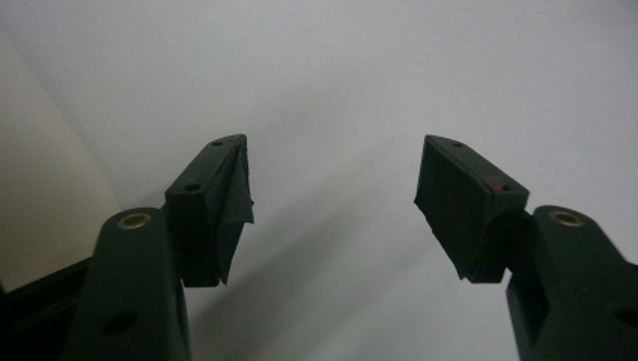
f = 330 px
Prompt: What is the range offset of point [405, 339] behind point [178, 227]? Measure in cm. A rough figure will do.
Response: 5 cm

Prompt: Which object, point [265, 15] or point [164, 119], has more distance to the camera?
Response: point [265, 15]

Prompt: Out of point [543, 47] and point [244, 146], which is closer in?
Response: point [244, 146]

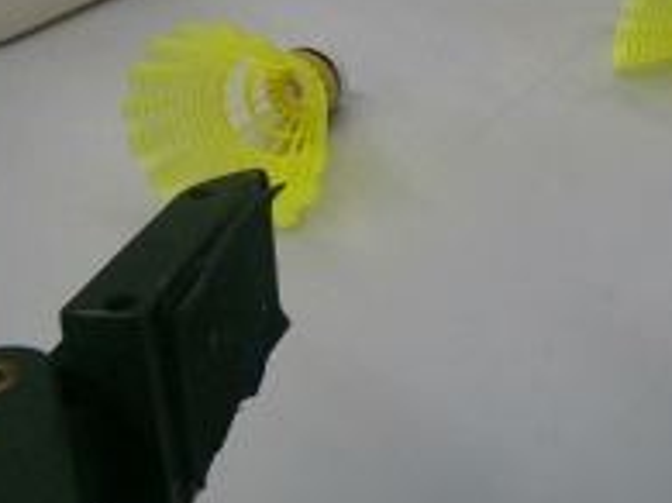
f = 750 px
Prompt: What is the range offset of point [349, 29] behind point [497, 380]? Measure in cm. A rough figure will do.
Response: 16 cm

Prompt: Which object, point [632, 435] or point [497, 335], has more distance to the camera?
Response: point [497, 335]

Prompt: Out of point [518, 91] and point [373, 453], which is closer in?
Response: point [373, 453]

